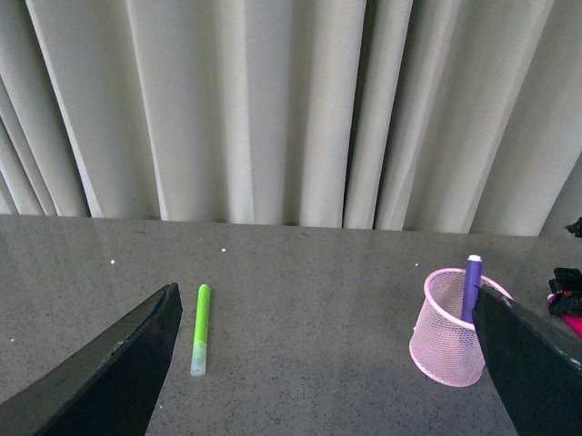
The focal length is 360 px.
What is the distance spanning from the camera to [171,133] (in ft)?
1.884

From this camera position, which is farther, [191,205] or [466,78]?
[191,205]

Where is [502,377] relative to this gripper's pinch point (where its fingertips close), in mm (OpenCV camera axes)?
(43, 16, -14)

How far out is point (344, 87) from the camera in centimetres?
52.3

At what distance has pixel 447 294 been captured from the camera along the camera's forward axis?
1.402 feet

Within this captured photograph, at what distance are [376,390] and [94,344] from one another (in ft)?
1.225

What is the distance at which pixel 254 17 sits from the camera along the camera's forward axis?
47.6cm

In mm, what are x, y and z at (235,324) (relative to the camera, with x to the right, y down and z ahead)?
(-70, 127, 454)

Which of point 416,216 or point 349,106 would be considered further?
point 416,216

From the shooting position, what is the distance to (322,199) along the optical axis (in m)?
0.637

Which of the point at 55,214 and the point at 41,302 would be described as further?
the point at 55,214

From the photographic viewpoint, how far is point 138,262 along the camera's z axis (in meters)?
0.553

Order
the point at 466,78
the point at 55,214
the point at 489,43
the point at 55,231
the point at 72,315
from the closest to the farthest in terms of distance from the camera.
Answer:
1. the point at 72,315
2. the point at 489,43
3. the point at 466,78
4. the point at 55,231
5. the point at 55,214

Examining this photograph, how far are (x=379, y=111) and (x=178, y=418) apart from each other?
0.472 metres

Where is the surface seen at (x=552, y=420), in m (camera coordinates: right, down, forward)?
(0.053, 0.040, 0.074)

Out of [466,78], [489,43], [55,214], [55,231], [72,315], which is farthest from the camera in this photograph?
[55,214]

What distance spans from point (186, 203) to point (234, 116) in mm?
185

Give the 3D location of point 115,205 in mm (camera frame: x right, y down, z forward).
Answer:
(-319, -32, 660)

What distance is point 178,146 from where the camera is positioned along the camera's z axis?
0.594m

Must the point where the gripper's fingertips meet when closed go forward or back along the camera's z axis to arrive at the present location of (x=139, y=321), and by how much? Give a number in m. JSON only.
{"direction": "back", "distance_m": 0.021}

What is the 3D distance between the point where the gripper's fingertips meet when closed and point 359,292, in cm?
43.5

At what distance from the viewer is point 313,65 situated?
0.534 m

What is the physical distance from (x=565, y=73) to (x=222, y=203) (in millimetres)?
590

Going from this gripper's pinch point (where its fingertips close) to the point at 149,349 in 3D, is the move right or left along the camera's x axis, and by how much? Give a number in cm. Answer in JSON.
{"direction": "left", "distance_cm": 4.1}

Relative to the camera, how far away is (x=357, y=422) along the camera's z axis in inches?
13.98

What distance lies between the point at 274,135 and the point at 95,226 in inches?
13.91

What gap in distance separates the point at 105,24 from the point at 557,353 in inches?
24.53
